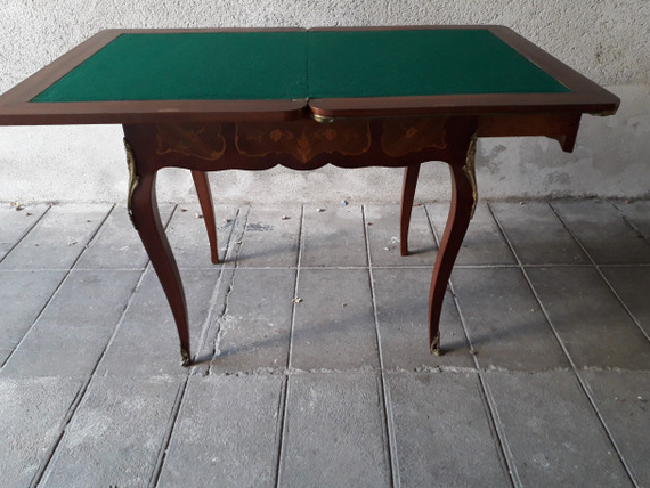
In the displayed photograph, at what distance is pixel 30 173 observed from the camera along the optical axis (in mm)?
2839

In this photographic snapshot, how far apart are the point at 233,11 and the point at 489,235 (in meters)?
1.57

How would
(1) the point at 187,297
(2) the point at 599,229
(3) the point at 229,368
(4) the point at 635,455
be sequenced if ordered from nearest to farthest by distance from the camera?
(4) the point at 635,455, (3) the point at 229,368, (1) the point at 187,297, (2) the point at 599,229

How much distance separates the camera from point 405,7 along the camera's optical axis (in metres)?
2.43

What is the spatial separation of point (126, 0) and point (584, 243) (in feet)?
7.73

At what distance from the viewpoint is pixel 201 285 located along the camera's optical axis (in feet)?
7.42

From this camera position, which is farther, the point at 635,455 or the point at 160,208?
the point at 160,208

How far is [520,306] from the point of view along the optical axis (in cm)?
211

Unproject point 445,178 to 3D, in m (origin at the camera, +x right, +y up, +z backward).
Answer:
(0.63, 0.34, -2.83)

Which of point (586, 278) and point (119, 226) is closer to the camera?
point (586, 278)

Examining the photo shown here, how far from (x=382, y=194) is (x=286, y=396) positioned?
1.44m

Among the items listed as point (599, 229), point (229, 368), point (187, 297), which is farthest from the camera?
point (599, 229)

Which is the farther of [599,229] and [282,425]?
[599,229]

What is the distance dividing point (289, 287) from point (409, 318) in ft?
1.70

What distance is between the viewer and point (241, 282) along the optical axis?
89.8 inches

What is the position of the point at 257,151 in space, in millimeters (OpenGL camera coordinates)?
(-181, 247, -1441)

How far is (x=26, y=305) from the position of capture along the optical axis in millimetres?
2156

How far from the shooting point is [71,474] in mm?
1483

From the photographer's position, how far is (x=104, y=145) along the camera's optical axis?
276 cm

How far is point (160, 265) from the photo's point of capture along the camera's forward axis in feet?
5.43

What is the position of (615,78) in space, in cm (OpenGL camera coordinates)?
(139, 79, -257)

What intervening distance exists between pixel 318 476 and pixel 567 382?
2.87 feet

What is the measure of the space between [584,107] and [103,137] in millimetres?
2271
